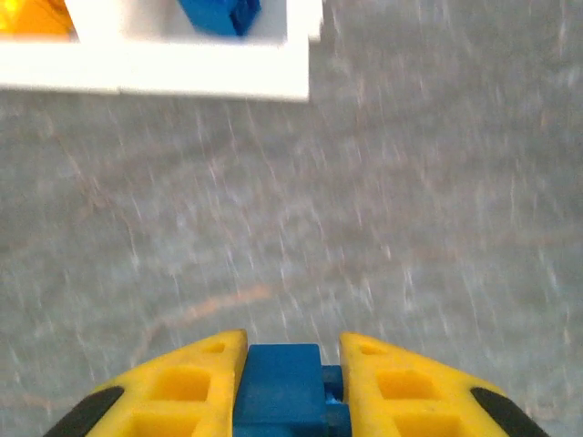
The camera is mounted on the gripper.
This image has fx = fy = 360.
**Between the blue lego at pixel (x=282, y=391) and the point at (x=557, y=344), what's closest to the camera?**
the blue lego at pixel (x=282, y=391)

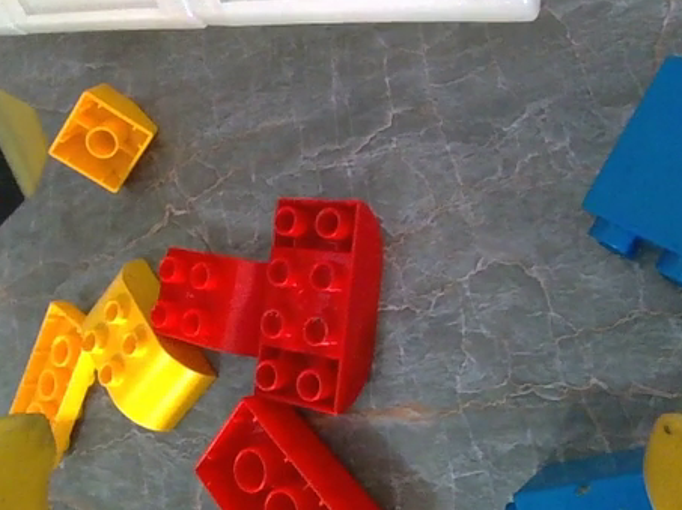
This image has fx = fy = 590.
**Between the long red brick at pixel (x=298, y=491) and the curved yellow brick at pixel (x=148, y=355), what's closest to the camera?**
the long red brick

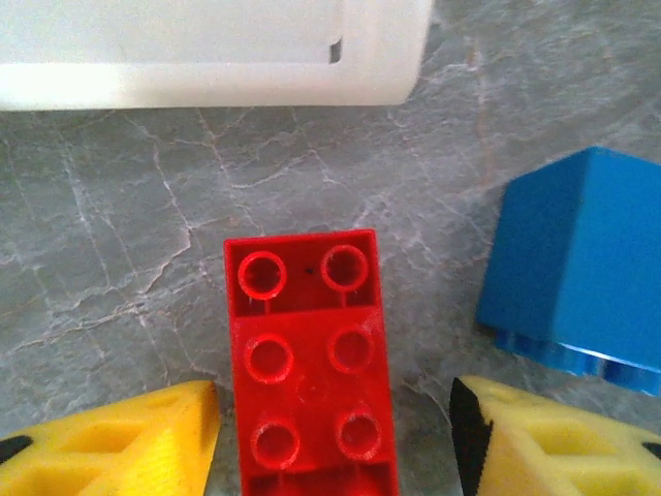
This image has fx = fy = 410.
**Between the point at (x=498, y=429) and the point at (x=340, y=126), what's closest to the camera?**
the point at (x=498, y=429)

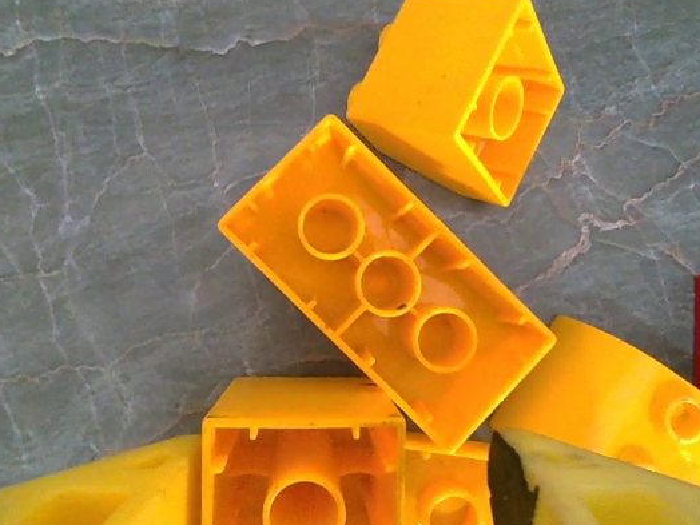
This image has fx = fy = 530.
**Between the square yellow brick at pixel (x=302, y=478) and the point at (x=465, y=513), what's closest to the camera?**
the square yellow brick at pixel (x=302, y=478)

